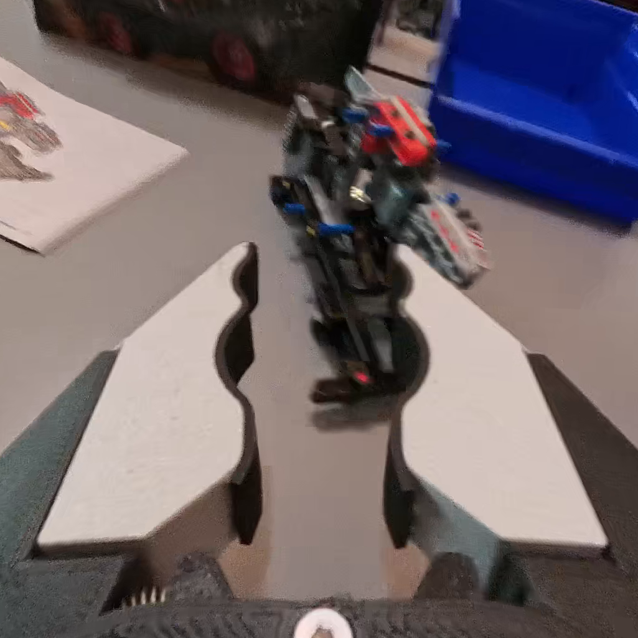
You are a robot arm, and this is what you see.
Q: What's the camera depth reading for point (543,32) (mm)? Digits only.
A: 541
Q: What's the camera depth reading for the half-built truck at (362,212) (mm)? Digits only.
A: 259
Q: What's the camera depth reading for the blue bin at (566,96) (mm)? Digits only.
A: 581
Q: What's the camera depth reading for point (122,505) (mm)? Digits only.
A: 68
